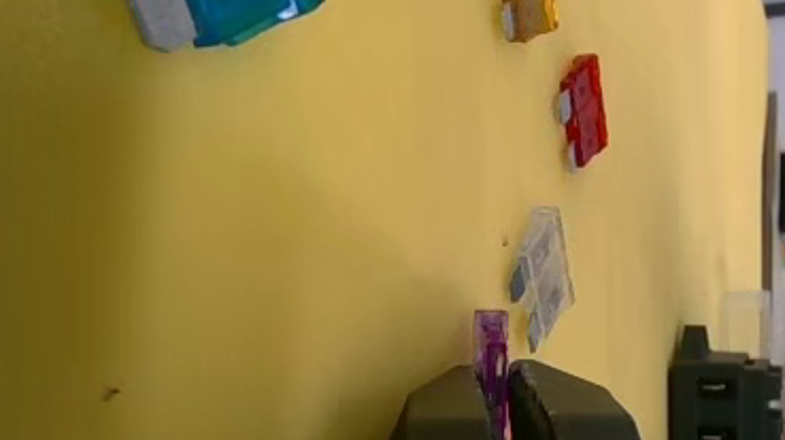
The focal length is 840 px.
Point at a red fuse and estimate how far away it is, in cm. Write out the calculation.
Location: (579, 96)
Edge pixels: (574, 59), (588, 162)
Apparent size = sqrt((588 - 574)**2 + (162 - 59)**2) = 104 px
Physical size ~ 2.0 cm
Depth = focal length * physical size / apparent size = 840 * 2.0 / 104 = 16.2 cm
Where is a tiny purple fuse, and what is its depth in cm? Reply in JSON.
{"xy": [488, 324], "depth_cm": 11.1}
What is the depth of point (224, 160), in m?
0.069
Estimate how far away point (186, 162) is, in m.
0.066
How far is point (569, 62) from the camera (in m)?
0.159
